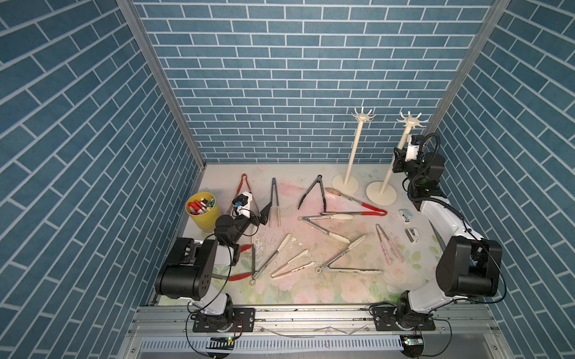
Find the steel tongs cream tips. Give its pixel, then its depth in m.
(338, 237), 0.924 m
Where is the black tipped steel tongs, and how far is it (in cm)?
(318, 179), 115.5 cm
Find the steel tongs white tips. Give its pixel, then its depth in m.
(252, 283), 0.830 m
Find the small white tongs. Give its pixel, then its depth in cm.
(275, 274), 85.1 cm
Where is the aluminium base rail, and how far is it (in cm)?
(316, 330), 73.6 cm
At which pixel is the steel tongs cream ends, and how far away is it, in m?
(326, 267), 0.849 m
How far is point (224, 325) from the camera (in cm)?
68.8
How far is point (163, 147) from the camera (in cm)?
92.7
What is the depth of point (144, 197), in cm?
80.3
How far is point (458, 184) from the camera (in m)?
0.913
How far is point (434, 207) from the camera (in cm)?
58.6
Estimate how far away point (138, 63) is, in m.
0.799
